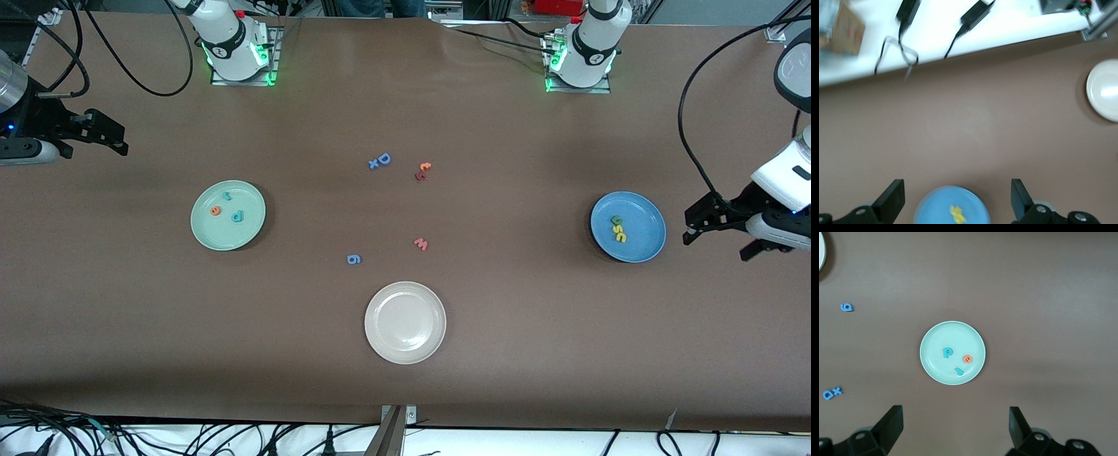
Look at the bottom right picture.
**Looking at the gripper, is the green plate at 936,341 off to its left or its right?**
Left

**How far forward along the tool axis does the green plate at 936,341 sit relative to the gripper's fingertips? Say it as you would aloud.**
Sixteen inches

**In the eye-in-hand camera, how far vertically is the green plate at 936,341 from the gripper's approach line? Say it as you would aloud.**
One inch up

